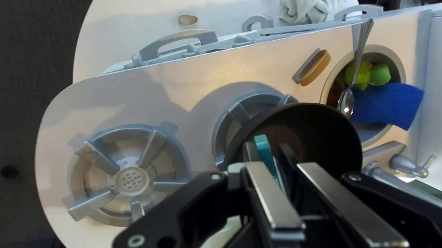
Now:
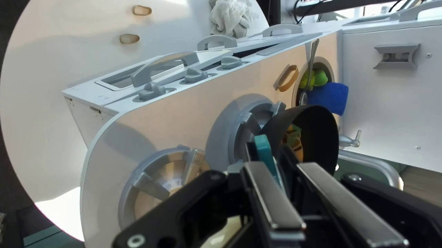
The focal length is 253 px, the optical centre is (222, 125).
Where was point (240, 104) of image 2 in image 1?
[234, 91]
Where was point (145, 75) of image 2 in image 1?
[152, 49]
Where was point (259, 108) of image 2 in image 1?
[258, 99]
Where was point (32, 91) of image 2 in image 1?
[98, 61]
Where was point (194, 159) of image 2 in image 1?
[151, 140]
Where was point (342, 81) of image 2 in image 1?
[422, 85]
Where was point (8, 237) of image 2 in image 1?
hidden
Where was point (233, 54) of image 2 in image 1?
[259, 35]
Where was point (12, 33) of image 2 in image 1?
[87, 10]
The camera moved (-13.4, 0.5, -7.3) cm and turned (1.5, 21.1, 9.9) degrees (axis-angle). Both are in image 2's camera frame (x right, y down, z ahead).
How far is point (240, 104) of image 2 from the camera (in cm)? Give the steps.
Same point in image 1: (234, 91)
Lens distortion: small
Without the rotation = (234, 91) rotated by (-1.5, -21.1, -9.9) degrees = (133, 103)
Parallax in x = 133 - 240 = -107 px
Pixels from centre = 133 - 222 = -89 px
Depth = (focal length * move right - pixels from centre * move ahead) / parallax = (253 * (-13.4) - (-89) * (-7.3)) / (-107) = (-3390.2 - 649.7) / (-107) = -4039.9 / (-107) = 37.8 cm
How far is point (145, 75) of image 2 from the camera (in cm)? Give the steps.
Same point in image 1: (152, 49)
Lens distortion: small
Without the rotation = (152, 49) rotated by (-1.5, -21.1, -9.9) degrees = (21, 66)
Parallax in x = 21 - 145 = -124 px
Pixels from centre = 21 - 222 = -201 px
Depth = (focal length * move right - pixels from centre * move ahead) / parallax = (253 * (-13.4) - (-201) * (-7.3)) / (-124) = (-3390.2 - 1467.3) / (-124) = -4857.5 / (-124) = 39.2 cm
